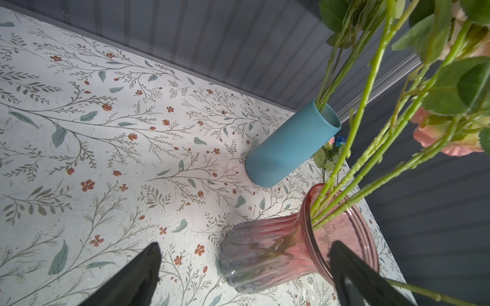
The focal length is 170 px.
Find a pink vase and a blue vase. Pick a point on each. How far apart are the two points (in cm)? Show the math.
Pink vase: pixel (273, 251), depth ~ 21.6 cm
Blue vase: pixel (308, 130), depth ~ 30.0 cm
Gap across the image ~ 17.1 cm
Depth gap = 30.0 - 21.6 = 8.4 cm
Distance = sqrt(gap across the image**2 + depth gap**2) = sqrt(17.1**2 + 8.4**2) = 19.1 cm
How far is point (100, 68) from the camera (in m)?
0.366
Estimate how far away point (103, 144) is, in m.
0.299
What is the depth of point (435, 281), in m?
0.522
